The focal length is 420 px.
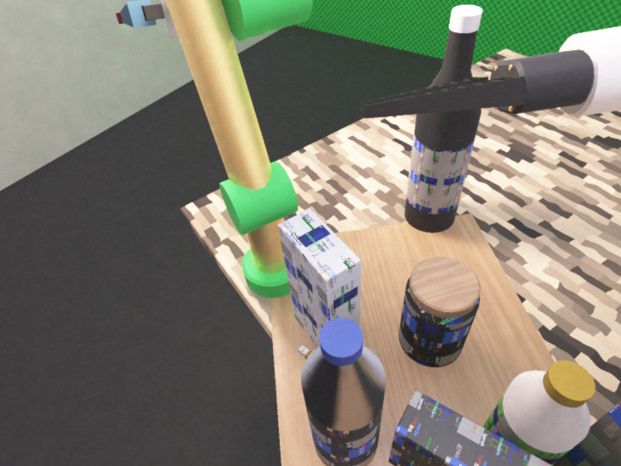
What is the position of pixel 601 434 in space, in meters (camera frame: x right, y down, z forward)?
(0.231, 0.161, 0.343)

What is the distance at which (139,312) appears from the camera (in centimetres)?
166.1

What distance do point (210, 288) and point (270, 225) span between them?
1.292 m

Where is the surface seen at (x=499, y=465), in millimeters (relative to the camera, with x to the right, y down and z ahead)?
(150, 184, 339)

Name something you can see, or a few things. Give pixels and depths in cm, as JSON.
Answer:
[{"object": "box", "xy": [319, 273], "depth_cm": 37.7}, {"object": "bottle", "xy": [444, 136], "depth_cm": 51.0}]

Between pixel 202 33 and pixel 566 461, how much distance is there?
0.518m

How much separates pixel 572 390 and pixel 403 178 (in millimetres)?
467

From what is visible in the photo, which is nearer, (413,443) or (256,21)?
(413,443)

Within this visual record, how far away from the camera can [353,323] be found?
0.297m

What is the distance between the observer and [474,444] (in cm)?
35.1

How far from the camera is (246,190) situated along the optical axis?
0.460 m

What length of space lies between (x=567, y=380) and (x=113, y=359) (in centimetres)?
156.0

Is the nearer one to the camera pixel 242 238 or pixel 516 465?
pixel 516 465

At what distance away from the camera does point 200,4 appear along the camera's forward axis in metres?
0.375

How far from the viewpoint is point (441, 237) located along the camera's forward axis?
627 millimetres

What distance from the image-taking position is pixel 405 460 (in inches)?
15.68

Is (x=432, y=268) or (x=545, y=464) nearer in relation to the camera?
(x=545, y=464)

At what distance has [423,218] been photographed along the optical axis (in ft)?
2.032
